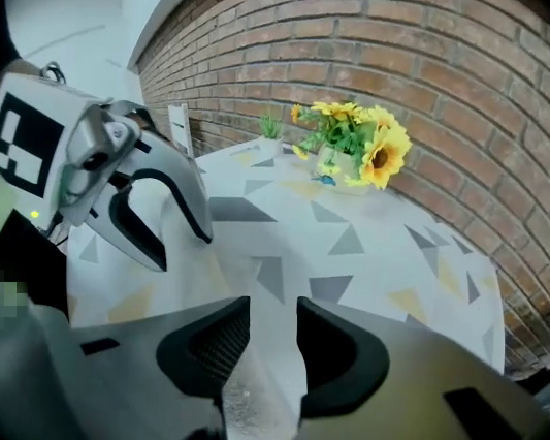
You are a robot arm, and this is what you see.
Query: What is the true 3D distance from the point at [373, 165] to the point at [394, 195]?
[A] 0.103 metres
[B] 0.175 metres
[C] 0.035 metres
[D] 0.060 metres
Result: [B] 0.175 metres
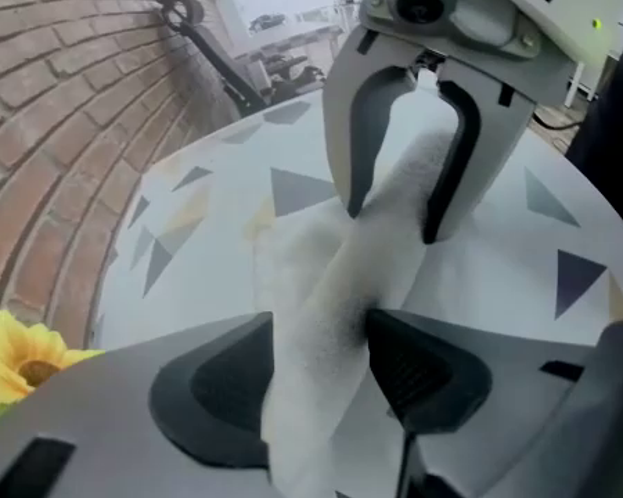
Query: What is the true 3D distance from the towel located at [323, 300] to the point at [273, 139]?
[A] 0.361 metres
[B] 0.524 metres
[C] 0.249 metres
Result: [C] 0.249 metres
